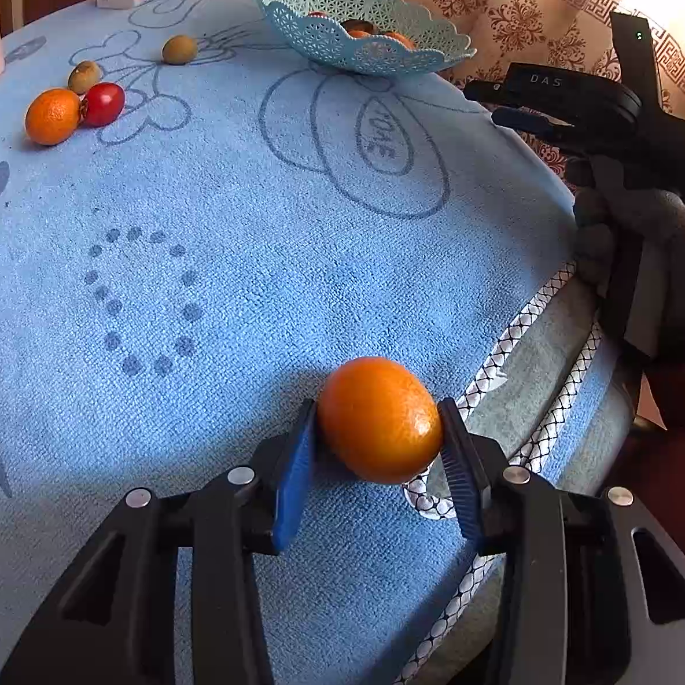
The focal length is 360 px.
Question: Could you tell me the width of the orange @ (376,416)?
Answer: 0.041 m

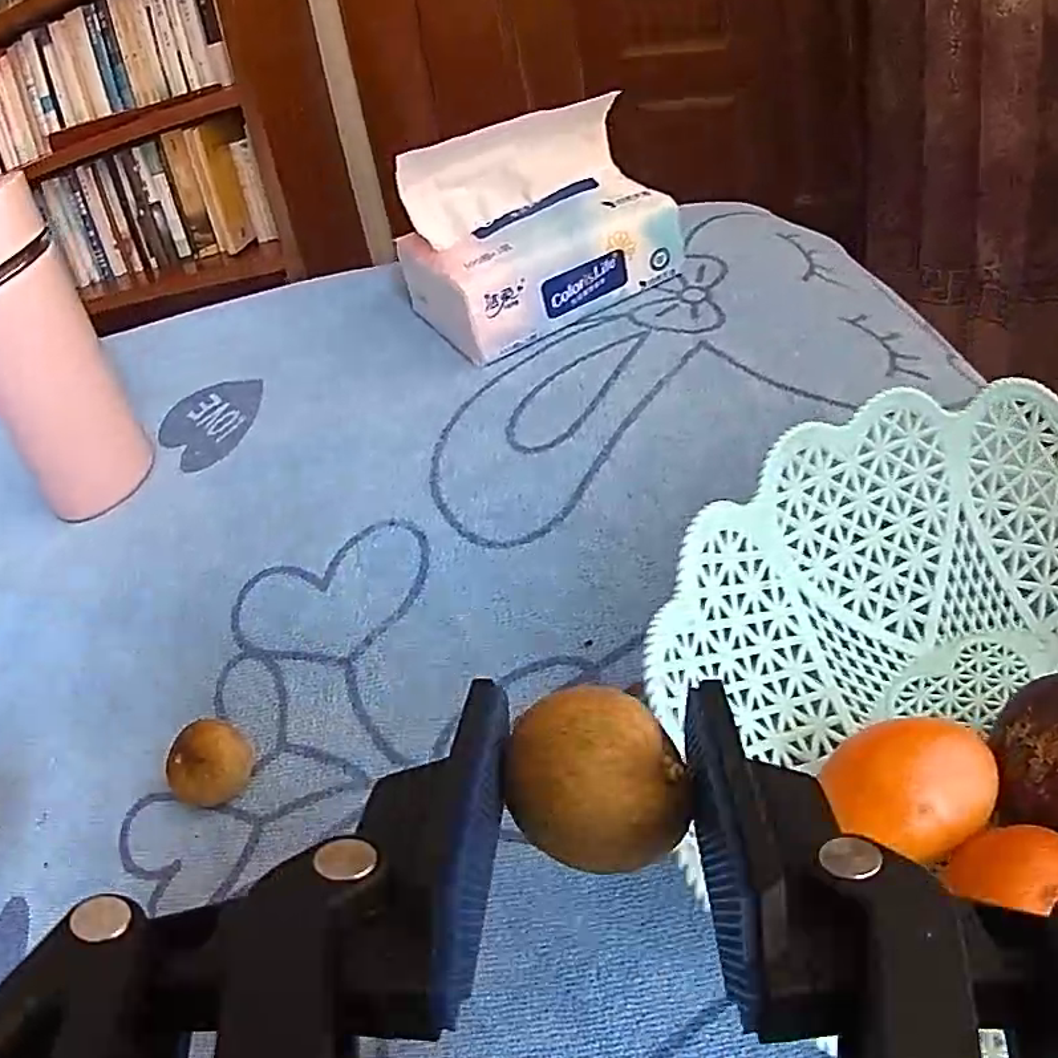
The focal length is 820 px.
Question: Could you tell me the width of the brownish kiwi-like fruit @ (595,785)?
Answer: 0.025 m

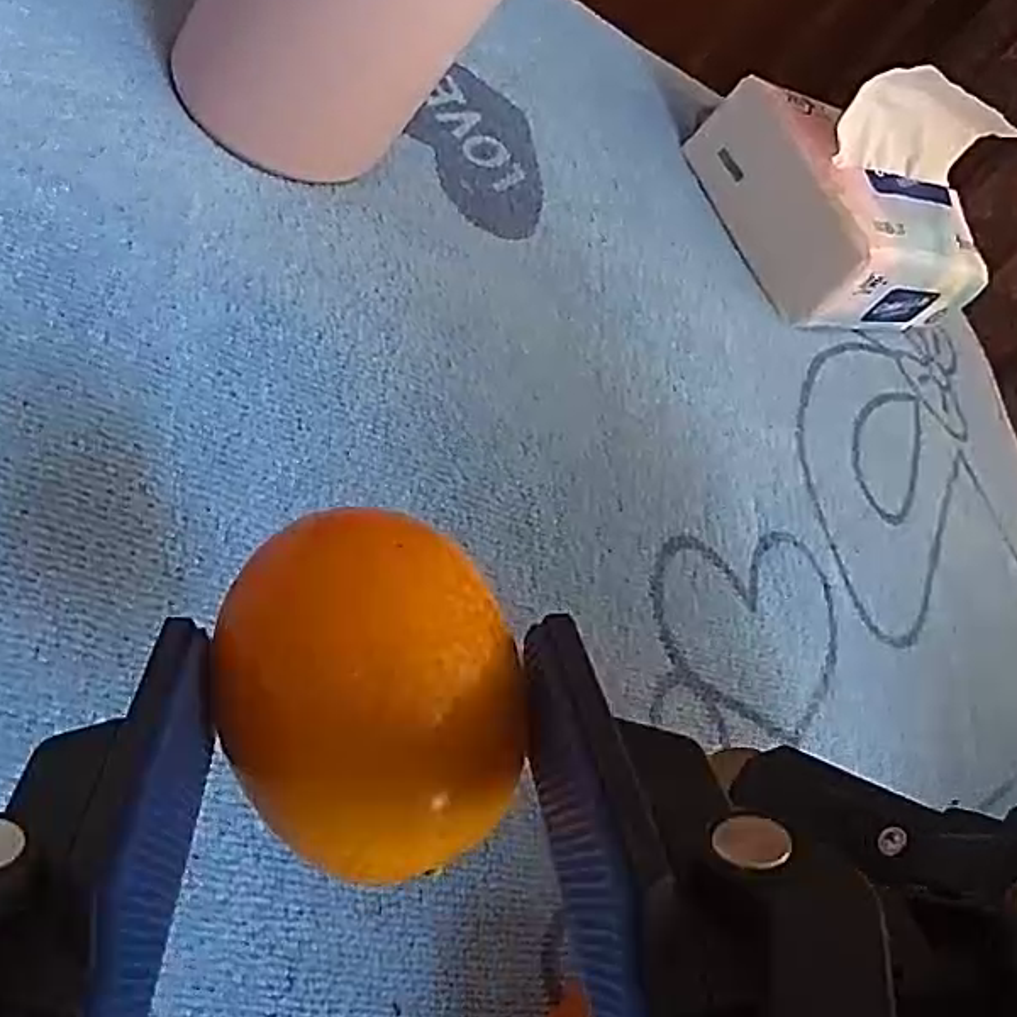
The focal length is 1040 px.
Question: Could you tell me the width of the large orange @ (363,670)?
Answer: 0.034 m

